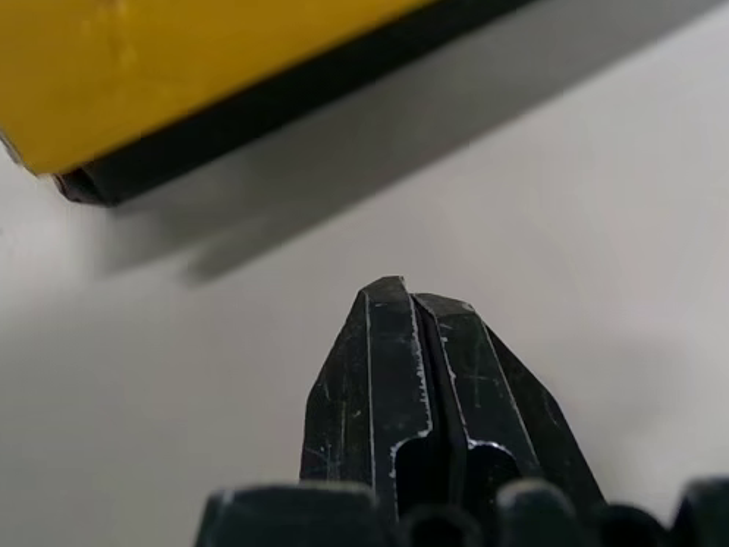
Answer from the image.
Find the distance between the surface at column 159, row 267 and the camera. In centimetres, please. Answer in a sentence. The z-distance from the camera to the surface at column 159, row 267 is 14.3 centimetres.
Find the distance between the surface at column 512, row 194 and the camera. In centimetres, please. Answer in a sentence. Seen from the camera, the surface at column 512, row 194 lies at a depth of 14.7 centimetres.
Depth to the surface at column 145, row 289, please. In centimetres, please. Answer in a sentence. Relative to the camera, the surface at column 145, row 289 sits at a depth of 14.1 centimetres.
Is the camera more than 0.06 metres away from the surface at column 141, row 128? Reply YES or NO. YES.
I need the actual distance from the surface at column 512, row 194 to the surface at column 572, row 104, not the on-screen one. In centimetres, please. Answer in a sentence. The direct distance between the surface at column 512, row 194 and the surface at column 572, row 104 works out to 3.5 centimetres.
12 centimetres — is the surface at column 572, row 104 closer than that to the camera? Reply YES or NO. NO.
